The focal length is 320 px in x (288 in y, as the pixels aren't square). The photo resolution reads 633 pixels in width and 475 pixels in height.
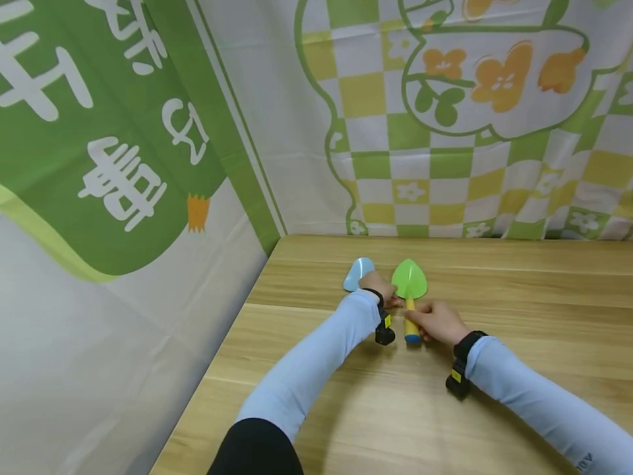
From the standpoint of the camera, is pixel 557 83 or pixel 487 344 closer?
pixel 487 344

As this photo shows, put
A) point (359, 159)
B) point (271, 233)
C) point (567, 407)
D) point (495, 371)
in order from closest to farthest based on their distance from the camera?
point (567, 407) < point (495, 371) < point (359, 159) < point (271, 233)

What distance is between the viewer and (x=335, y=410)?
0.496 metres

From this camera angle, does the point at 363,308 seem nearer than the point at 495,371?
No

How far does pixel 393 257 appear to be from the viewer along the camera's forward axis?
0.718m

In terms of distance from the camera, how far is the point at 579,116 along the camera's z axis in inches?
18.54

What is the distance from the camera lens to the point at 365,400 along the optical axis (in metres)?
0.492

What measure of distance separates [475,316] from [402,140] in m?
0.379

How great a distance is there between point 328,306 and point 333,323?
0.628 ft

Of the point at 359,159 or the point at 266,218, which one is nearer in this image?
the point at 359,159

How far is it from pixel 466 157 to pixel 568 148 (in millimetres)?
161

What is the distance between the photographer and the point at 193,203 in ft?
1.960

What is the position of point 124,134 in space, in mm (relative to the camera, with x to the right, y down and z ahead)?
(-260, -156, 467)

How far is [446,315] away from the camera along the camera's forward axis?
0.485 meters

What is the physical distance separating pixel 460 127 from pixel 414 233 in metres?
0.301

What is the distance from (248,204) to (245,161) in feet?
0.344

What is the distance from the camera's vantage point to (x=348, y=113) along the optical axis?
0.593 metres

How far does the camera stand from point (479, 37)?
16.88 inches

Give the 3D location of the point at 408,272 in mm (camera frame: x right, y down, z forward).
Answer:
(186, 80, 643)

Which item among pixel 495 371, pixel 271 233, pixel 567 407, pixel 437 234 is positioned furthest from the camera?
pixel 271 233

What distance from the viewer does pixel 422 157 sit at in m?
0.573

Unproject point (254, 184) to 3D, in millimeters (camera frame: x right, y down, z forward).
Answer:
(-137, -130, 739)

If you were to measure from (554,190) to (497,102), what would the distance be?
24.4 centimetres
